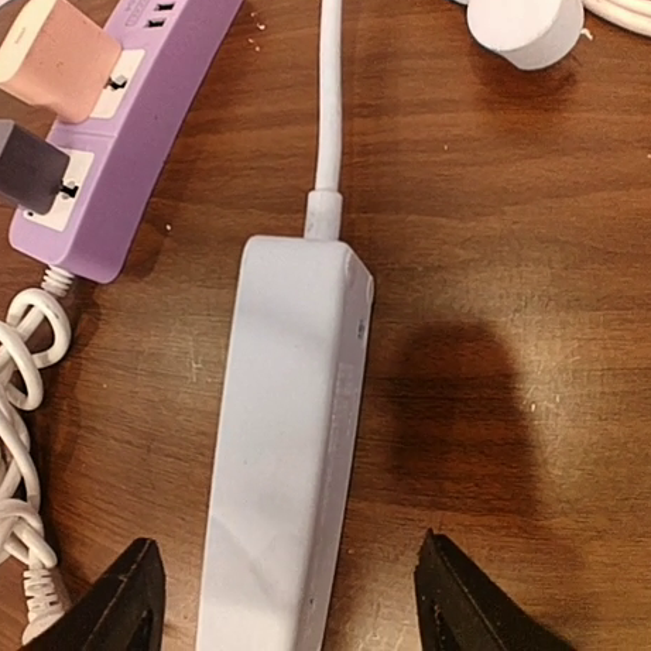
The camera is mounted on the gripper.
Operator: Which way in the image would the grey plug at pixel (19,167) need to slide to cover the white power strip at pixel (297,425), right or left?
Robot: right
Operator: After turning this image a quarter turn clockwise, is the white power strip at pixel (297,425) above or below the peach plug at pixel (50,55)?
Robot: below
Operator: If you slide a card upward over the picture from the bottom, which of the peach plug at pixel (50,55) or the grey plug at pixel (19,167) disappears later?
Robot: the peach plug
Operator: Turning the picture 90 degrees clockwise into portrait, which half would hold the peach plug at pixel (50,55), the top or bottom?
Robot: top
